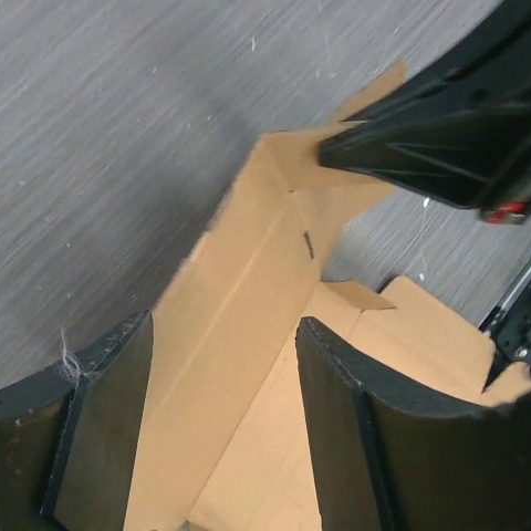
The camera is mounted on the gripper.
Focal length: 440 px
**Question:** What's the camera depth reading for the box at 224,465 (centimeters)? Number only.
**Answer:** 40.3

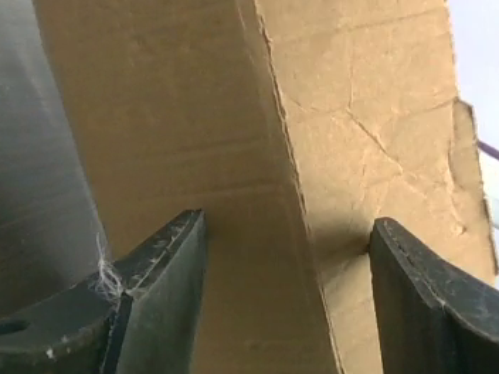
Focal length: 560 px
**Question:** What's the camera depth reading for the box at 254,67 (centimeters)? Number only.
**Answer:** 13.9

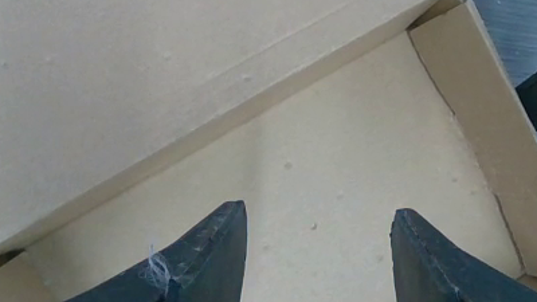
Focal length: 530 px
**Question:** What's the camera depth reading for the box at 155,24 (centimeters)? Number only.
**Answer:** 22.9

